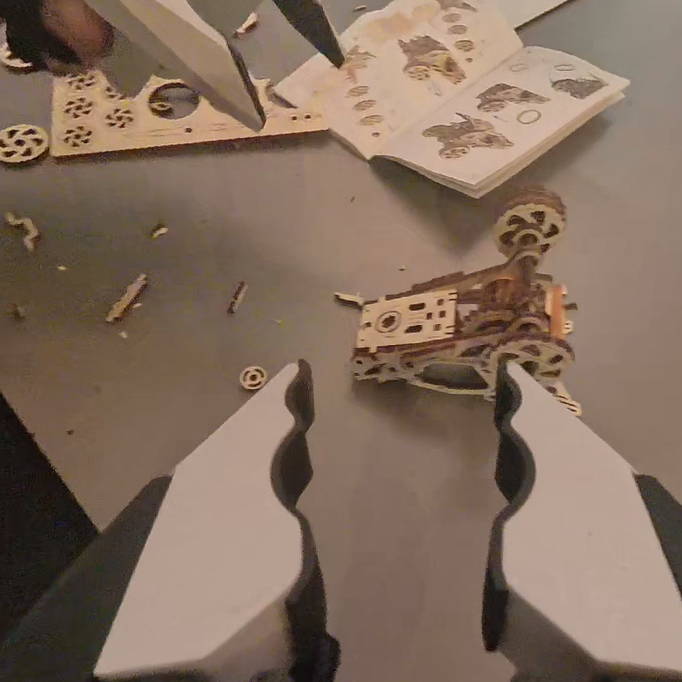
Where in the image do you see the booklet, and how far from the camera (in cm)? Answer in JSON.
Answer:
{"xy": [468, 98], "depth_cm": 34.8}

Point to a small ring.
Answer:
[252,377]

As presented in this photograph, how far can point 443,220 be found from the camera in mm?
311

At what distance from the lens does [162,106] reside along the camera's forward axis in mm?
368

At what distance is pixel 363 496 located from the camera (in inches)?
8.87

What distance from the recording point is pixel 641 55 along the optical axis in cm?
38.7

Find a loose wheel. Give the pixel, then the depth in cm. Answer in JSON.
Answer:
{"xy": [19, 142], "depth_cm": 35.4}

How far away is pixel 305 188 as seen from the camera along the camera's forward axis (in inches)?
12.96

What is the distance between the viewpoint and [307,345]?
0.887ft

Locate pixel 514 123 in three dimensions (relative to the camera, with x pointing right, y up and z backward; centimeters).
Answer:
(11.0, 12.8, -31.7)

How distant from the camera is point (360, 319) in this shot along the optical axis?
27.7 centimetres

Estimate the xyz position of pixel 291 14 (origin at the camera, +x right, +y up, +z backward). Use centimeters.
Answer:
(-1.6, 13.1, -23.7)

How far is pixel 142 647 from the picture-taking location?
62mm

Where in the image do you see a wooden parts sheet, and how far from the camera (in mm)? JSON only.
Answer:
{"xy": [169, 124], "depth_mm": 352}
